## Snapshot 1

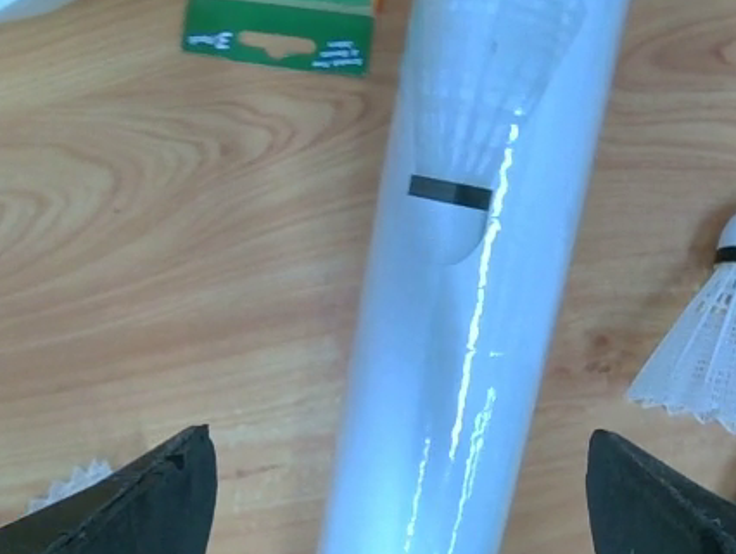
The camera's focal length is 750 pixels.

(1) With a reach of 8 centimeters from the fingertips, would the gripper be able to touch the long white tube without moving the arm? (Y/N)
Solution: N.
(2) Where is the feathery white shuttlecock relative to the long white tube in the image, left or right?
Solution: Right.
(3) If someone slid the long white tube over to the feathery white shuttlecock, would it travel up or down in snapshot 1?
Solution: Down.
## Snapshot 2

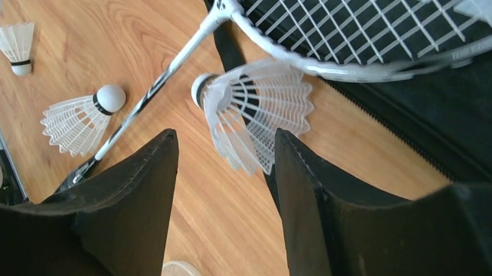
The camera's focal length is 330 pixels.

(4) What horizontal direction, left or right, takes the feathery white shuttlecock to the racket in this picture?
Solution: Right.
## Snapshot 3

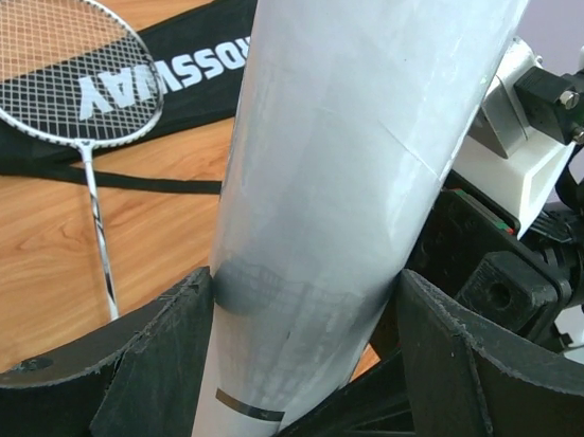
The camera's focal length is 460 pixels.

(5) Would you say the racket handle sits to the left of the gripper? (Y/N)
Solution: Y.
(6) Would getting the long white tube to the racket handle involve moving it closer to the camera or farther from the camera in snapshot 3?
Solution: Farther.
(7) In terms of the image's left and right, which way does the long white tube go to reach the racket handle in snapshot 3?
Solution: Left.
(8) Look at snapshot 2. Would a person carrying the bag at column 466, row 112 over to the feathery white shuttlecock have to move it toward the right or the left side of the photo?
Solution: Left.
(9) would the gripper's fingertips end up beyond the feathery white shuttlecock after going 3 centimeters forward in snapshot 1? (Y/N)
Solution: N.
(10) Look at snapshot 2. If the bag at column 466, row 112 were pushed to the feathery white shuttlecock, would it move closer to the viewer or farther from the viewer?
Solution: Farther.
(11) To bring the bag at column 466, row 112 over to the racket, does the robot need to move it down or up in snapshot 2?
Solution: Up.
